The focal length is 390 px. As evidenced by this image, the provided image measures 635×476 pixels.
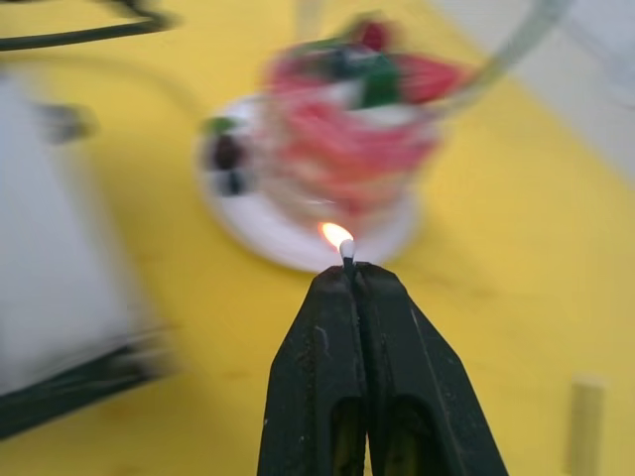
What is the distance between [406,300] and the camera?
0.253ft

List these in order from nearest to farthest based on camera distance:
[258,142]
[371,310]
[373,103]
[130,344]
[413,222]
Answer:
[371,310] → [130,344] → [373,103] → [258,142] → [413,222]

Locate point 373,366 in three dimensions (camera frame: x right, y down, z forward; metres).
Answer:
(0.009, 0.022, 0.065)

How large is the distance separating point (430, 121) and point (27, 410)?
0.514ft

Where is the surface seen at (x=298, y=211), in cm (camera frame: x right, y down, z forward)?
(-0.9, -1.1, 17.9)

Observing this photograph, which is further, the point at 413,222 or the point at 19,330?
the point at 413,222

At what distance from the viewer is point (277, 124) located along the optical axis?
0.162m

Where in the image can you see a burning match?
(346, 252)

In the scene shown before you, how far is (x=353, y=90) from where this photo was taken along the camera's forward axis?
15.0 cm

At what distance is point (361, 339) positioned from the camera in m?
0.071

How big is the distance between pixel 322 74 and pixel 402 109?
0.034 meters

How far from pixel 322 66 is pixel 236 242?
3.45 inches

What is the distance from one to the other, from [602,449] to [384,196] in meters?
0.164

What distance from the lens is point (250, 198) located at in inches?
7.29

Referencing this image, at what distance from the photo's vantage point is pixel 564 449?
179 millimetres

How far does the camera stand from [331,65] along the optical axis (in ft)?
0.501

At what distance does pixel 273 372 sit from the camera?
2.51 inches

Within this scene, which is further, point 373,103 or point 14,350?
point 373,103
